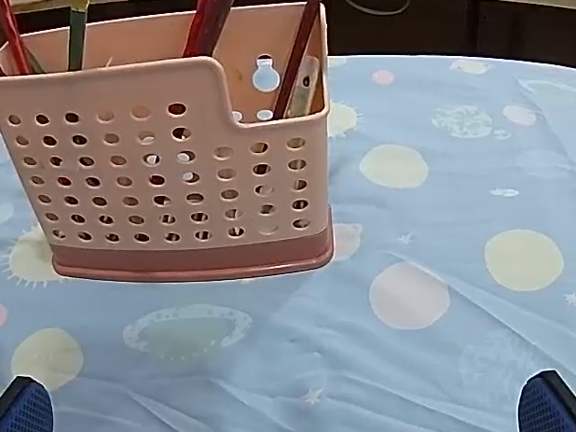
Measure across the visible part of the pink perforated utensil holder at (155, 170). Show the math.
Actual span ≈ 16.0 cm
Opposite edges: (149, 16), (171, 280)
Span in the image = √((171 - 149)² + (280 - 16)²) = 265 px
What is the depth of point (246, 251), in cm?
34.4
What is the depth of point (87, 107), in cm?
27.4
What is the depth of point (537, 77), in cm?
51.9
